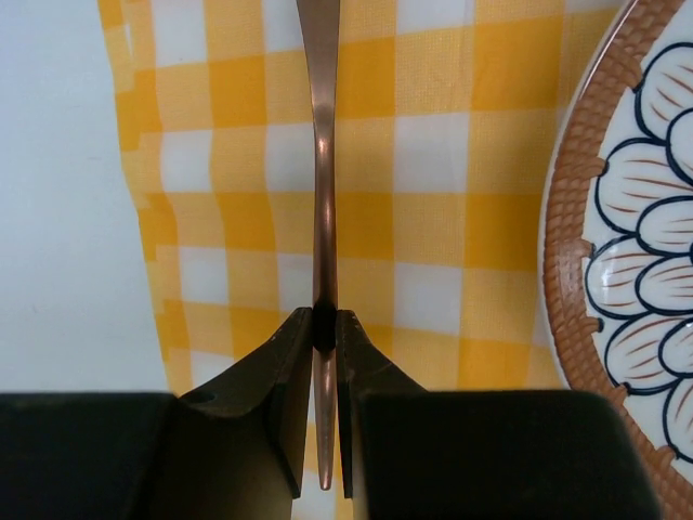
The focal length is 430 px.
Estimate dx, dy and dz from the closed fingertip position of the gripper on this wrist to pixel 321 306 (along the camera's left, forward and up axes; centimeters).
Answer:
(0.4, 0.1, 0.2)

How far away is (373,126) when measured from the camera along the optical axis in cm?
14.7

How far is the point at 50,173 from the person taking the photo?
0.704 ft

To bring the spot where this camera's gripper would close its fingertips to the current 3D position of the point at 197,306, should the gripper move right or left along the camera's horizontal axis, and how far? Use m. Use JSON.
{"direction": "left", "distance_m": 0.065}

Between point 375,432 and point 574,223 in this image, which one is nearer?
point 375,432

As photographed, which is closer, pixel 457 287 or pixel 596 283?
pixel 596 283

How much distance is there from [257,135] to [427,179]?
2.70 inches

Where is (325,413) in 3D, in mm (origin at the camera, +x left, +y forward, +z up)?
(9, 166, -58)

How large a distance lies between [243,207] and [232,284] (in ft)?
0.116

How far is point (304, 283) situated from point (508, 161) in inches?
3.49

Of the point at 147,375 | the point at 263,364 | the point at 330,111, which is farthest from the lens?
the point at 147,375

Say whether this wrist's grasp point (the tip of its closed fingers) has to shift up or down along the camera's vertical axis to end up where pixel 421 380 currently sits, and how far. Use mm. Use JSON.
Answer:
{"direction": "down", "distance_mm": 28}

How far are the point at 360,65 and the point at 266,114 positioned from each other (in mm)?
40

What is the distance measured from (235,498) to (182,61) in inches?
6.73

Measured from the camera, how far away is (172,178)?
0.601ft

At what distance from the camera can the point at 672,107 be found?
0.105 m

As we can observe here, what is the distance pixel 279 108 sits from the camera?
0.158 metres

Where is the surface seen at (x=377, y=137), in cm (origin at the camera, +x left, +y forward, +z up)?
(-1.0, 14.7, 4.5)

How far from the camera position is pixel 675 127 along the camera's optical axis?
0.352 ft

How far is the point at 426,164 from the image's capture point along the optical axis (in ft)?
0.470

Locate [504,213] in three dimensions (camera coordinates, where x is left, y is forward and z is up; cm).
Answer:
(-5.0, 13.8, 1.7)

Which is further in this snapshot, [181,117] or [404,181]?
[181,117]

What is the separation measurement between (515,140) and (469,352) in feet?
0.245

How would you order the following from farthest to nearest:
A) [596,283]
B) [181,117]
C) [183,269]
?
[183,269]
[181,117]
[596,283]

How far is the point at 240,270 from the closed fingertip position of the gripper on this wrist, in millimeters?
55

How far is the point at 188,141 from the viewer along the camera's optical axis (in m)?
0.176

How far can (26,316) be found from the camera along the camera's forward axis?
0.824 feet
